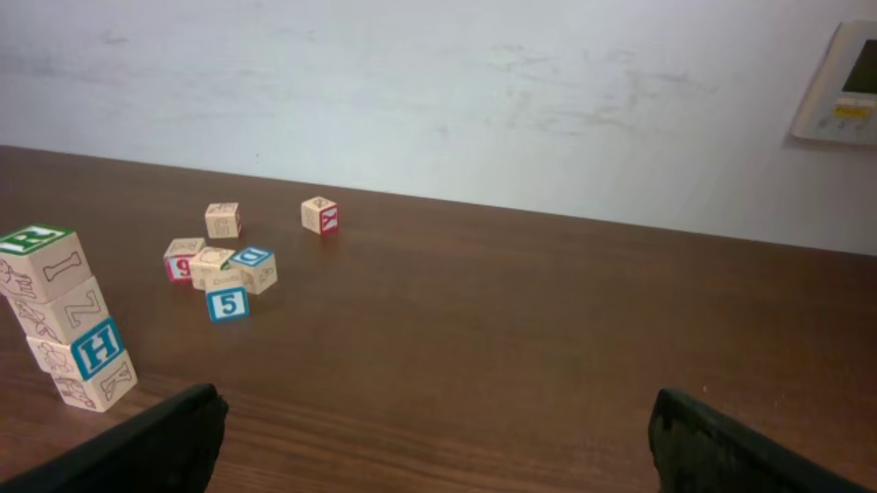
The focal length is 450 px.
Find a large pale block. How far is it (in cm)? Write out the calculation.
Pixel: (44, 266)
Endpoints: (45, 226), (45, 301)
Apparent span = 301 - 226 = 75 px
Actual span ≈ 4.2 cm
Depth = focal length × actual span / apparent span = 450 × 4.2 / 75 = 25.2 cm
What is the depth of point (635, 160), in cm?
57.3
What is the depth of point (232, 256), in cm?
40.4
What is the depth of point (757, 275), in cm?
51.9
